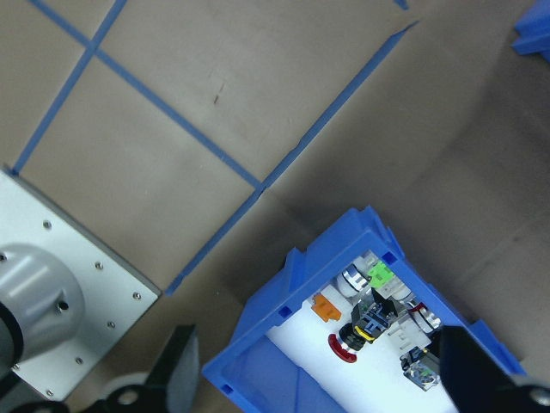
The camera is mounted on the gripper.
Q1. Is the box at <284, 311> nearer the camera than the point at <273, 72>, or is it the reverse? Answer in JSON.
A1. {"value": "box at <284, 311>"}

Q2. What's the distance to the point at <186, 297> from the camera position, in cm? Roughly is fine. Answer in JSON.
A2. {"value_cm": 50}

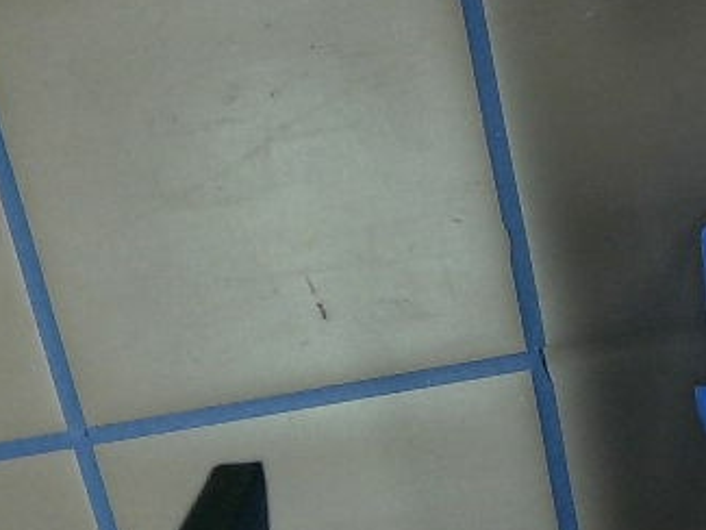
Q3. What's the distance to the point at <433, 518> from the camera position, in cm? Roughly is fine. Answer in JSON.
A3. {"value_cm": 54}

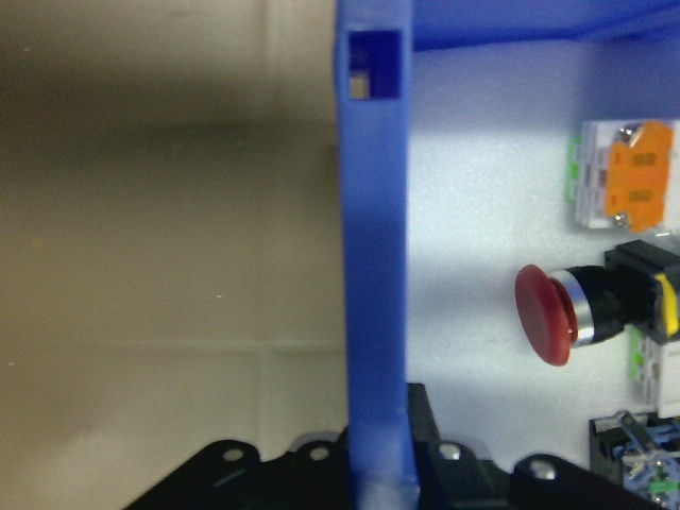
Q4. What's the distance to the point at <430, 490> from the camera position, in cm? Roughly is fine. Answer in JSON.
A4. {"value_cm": 10}

